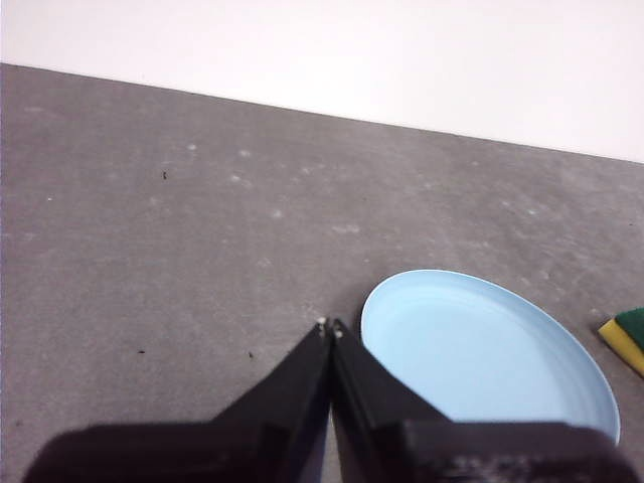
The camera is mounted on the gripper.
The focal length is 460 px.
point (515, 288) or point (76, 334) in front = point (76, 334)
farthest of point (571, 196) and point (293, 235) = point (571, 196)
closer: point (504, 338) or point (394, 363) = point (394, 363)
estimated depth of point (476, 69) (cm) = 81.4
